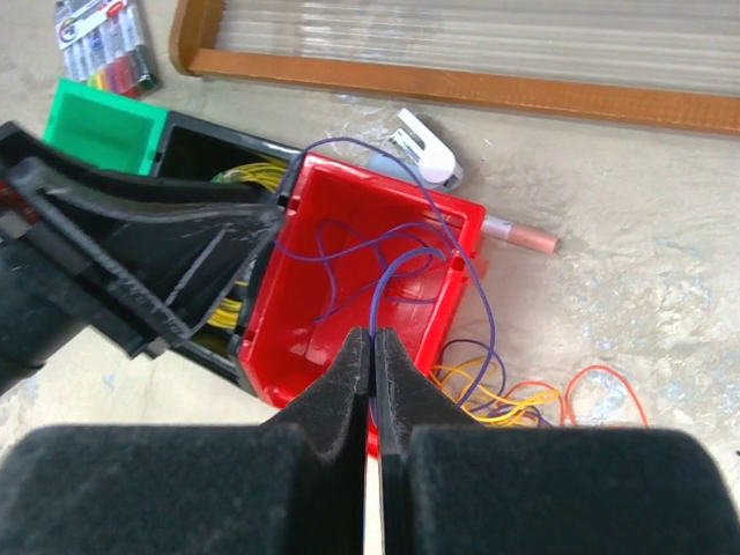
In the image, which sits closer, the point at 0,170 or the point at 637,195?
the point at 0,170

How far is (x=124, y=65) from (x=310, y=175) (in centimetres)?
28.5

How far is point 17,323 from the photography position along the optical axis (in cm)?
20.4

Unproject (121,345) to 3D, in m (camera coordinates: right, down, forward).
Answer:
(-0.111, 0.030, 0.226)

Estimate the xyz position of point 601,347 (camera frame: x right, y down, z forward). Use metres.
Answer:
(0.150, 0.045, 0.322)

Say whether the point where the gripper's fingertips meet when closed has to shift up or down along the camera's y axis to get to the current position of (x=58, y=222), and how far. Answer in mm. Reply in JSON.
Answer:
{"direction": "up", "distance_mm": 38}

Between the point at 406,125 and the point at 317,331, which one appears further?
the point at 317,331

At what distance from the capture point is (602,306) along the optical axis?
12.71 inches

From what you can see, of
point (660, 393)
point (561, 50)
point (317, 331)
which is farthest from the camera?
point (317, 331)

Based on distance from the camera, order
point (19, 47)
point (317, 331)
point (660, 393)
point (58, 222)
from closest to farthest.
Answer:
point (58, 222)
point (660, 393)
point (317, 331)
point (19, 47)

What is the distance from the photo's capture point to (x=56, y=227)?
0.636 ft

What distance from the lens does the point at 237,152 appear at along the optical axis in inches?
15.81

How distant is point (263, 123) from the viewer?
428 millimetres

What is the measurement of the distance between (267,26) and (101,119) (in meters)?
0.159

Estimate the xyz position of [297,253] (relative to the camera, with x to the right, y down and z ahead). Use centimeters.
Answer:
(-4.8, -1.5, 33.3)

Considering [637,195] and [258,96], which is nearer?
[637,195]

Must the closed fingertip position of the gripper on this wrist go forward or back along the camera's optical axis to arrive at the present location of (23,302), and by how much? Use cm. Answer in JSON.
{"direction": "forward", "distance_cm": 5.4}

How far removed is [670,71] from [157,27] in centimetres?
43.8

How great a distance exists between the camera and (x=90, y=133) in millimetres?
431

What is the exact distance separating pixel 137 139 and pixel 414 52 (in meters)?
0.250

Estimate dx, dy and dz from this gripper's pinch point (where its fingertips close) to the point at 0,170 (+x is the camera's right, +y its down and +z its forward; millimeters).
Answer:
(-141, -58, 42)

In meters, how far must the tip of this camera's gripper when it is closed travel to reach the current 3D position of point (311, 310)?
0.231

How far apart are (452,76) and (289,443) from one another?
1.151 feet

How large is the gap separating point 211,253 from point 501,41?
254mm

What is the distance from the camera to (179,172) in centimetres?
38.2

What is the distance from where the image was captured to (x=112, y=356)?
0.477m

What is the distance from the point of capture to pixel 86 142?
431 millimetres
